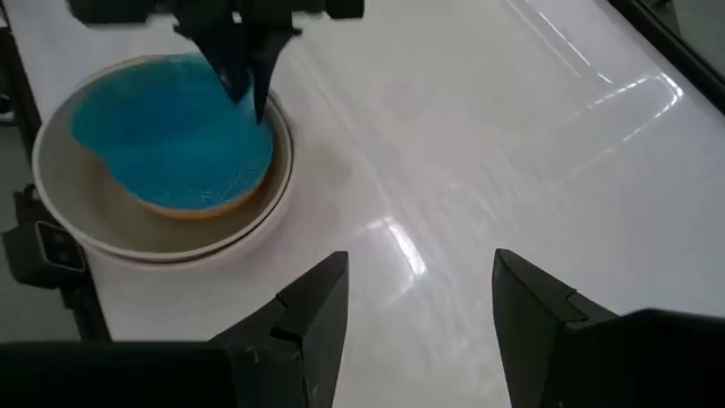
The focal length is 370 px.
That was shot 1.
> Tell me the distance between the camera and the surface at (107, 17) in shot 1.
19.8 cm
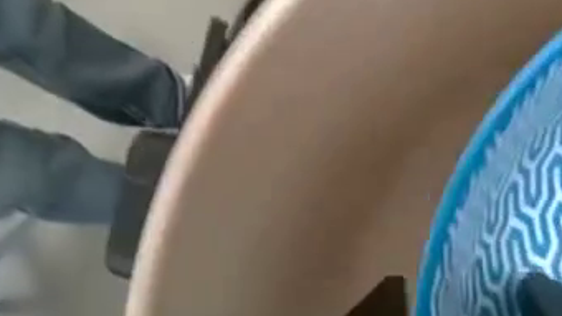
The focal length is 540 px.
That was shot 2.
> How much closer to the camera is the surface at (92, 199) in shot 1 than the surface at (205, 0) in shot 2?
115.9 cm
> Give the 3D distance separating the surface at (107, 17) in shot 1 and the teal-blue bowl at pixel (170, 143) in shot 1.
10.7 cm
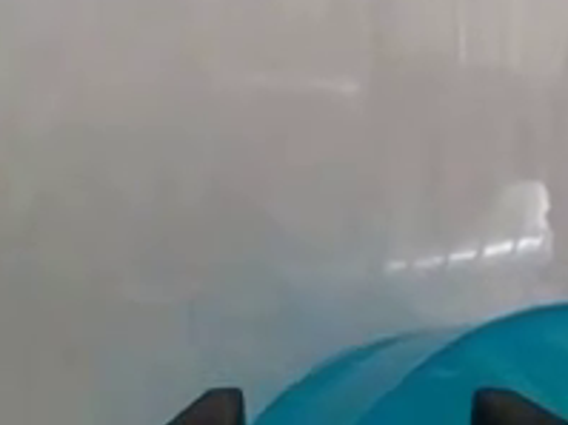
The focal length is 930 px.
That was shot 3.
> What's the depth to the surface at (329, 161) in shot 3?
17.1 cm
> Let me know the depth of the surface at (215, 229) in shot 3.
15.8 cm
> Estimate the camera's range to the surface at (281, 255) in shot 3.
16.5 cm
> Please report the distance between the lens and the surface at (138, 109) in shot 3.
15.0 cm
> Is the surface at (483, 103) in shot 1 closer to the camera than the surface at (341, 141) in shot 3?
no
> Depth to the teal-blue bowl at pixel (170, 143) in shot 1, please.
28.9 cm
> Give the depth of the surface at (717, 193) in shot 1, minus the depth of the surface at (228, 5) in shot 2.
-99.4 cm
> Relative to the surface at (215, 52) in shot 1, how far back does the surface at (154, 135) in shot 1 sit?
3.9 cm
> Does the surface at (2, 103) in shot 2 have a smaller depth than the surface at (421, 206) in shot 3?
no
